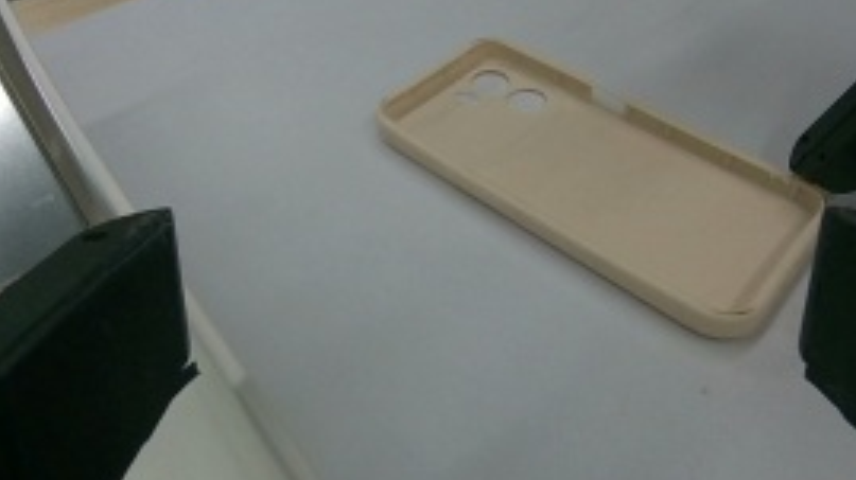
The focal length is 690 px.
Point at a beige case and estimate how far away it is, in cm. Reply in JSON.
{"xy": [688, 224], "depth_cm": 25.2}
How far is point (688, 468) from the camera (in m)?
0.188
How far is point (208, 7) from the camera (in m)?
0.379
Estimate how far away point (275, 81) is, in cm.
32.6
